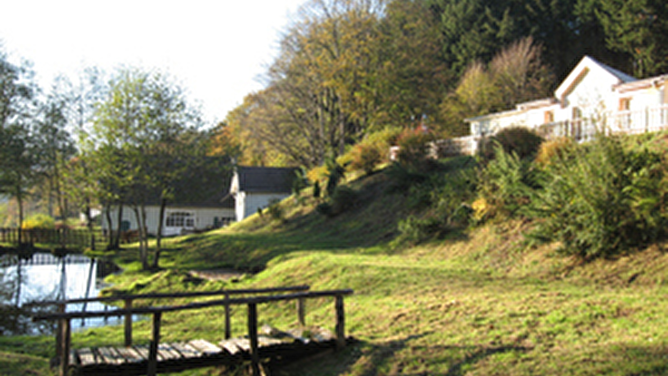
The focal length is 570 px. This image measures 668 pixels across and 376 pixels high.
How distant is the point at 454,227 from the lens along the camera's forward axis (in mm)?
16984

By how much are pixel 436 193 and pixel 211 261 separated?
10.8m

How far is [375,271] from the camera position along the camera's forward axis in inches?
541

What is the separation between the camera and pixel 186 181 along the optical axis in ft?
85.9

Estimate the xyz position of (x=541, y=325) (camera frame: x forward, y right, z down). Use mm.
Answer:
(7734, 2815, 1859)

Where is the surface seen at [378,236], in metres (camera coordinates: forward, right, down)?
(20.38, 1.57, 1.74)

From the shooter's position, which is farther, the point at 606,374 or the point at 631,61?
the point at 631,61

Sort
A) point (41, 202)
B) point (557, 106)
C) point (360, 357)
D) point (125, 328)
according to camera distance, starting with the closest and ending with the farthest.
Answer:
point (360, 357)
point (125, 328)
point (557, 106)
point (41, 202)

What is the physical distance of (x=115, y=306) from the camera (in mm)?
17125

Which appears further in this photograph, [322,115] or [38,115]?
[322,115]

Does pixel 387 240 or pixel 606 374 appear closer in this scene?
pixel 606 374

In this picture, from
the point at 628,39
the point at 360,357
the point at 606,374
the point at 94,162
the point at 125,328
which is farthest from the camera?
the point at 628,39

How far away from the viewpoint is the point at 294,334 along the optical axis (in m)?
9.03

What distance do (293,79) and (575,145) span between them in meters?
30.6

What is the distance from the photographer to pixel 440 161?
25094 mm

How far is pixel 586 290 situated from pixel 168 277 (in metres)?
13.8

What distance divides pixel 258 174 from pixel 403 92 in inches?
586

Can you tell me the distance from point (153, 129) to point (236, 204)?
26078mm

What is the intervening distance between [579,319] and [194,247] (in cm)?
2409

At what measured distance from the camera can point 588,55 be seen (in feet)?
154

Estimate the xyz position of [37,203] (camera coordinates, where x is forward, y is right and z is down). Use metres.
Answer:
(67.88, -35.23, 1.86)

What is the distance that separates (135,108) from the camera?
81.3 feet

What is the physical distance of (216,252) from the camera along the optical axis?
26.2 metres
